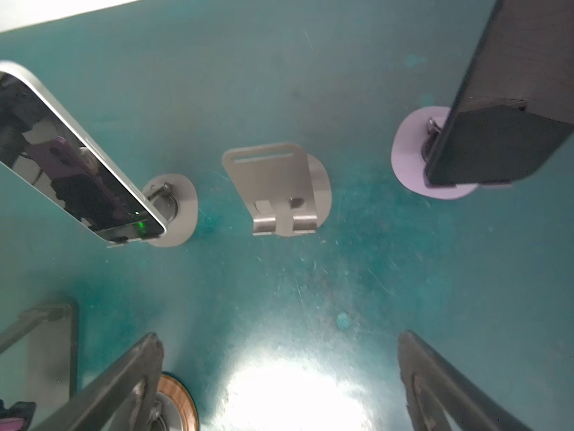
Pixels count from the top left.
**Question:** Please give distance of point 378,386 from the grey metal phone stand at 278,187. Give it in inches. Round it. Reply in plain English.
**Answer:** The real-world distance between point 378,386 and the grey metal phone stand at 278,187 is approximately 8 inches.

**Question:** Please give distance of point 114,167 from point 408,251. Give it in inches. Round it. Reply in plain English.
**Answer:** The real-world distance between point 114,167 and point 408,251 is approximately 10 inches.

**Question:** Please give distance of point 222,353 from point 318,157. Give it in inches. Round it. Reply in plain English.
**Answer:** The real-world distance between point 222,353 and point 318,157 is approximately 9 inches.

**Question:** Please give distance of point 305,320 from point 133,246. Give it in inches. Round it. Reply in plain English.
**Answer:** The real-world distance between point 305,320 and point 133,246 is approximately 9 inches.

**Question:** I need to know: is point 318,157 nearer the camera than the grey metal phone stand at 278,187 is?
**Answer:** No.

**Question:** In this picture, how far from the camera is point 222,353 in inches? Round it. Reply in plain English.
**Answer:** Point 222,353 has a depth from the camera of 10 inches.

